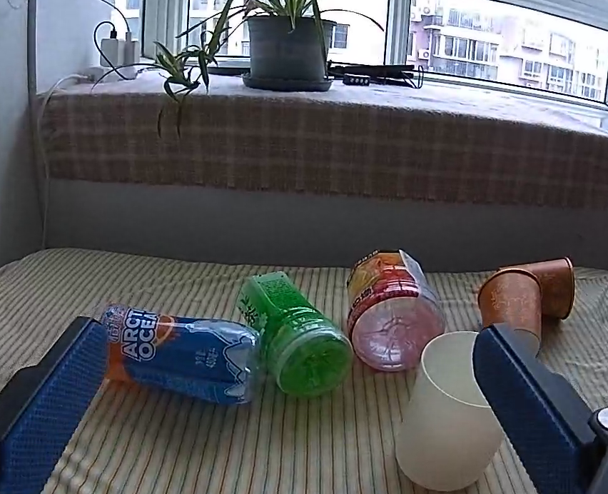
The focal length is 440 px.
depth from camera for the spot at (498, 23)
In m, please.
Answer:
1.201m
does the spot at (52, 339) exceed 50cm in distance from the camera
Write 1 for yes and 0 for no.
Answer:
0
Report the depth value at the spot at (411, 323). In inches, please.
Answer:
13.9in
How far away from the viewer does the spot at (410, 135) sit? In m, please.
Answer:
0.574m
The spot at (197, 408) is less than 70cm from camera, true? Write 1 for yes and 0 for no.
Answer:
1
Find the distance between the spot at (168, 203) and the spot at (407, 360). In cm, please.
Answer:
40.2cm
